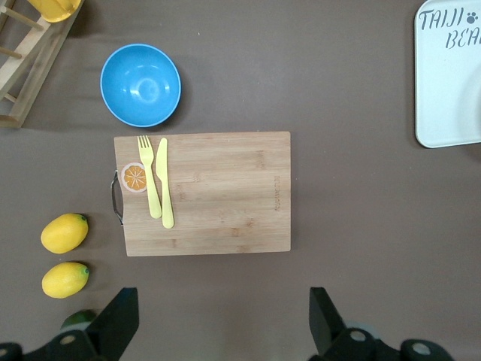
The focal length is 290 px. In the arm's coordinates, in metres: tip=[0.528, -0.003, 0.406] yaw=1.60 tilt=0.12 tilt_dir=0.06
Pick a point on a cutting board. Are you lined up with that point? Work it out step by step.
Cutting board: pixel (229, 178)
Where the gripper would land: (236, 172)
Offset right in the picture ≈ -0.013 m
Offset up in the picture ≈ -0.011 m
Picture right, in the arm's axes = (cos(yaw), sin(yaw)) = (cos(1.60), sin(1.60)) = (-0.029, 1.000)
Picture up, in the arm's axes = (-sin(yaw), cos(yaw)) = (-1.000, -0.029)
Move = offset right × picture right + offset up × picture up = -0.013 × (-0.029, 1.000) + (-0.011) × (-1.000, -0.029) = (0.011, -0.013) m
Target = tip + move = (0.528, -0.003) + (0.011, -0.013) = (0.539, -0.016) m
Length of the move = √(0.011² + (-0.013)²) = 0.017 m
Lined up (within 0.02 m)? 0.017 < 0.02, so yes
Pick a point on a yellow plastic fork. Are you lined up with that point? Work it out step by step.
Yellow plastic fork: pixel (146, 150)
Where the gripper would land: (236, 172)
Offset right in the picture ≈ -0.166 m
Offset up in the picture ≈ 0.046 m
Picture right, in the arm's axes = (cos(yaw), sin(yaw)) = (cos(1.60), sin(1.60)) = (-0.029, 1.000)
Picture up, in the arm's axes = (-sin(yaw), cos(yaw)) = (-1.000, -0.029)
Move = offset right × picture right + offset up × picture up = -0.166 × (-0.029, 1.000) + 0.046 × (-1.000, -0.029) = (-0.041, -0.167) m
Target = tip + move = (0.528, -0.003) + (-0.041, -0.167) = (0.487, -0.170) m
Length of the move = √((-0.041)² + (-0.167)²) = 0.172 m
Lined up (within 0.02 m)? 0.172 ≥ 0.02, so no
